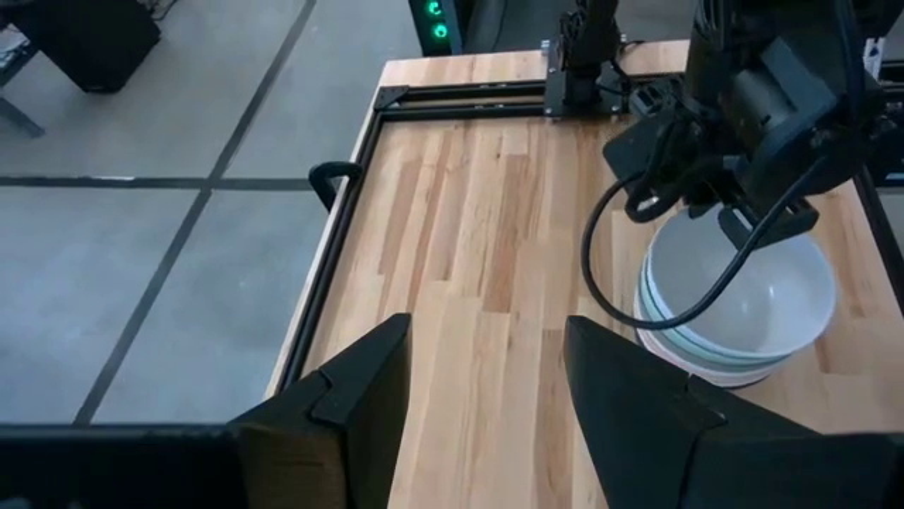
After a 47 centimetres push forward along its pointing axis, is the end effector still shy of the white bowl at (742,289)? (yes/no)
No
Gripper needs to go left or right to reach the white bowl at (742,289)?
Right
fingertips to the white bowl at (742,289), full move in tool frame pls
Right by 27.5 centimetres; down by 12.8 centimetres; forward by 31.9 centimetres
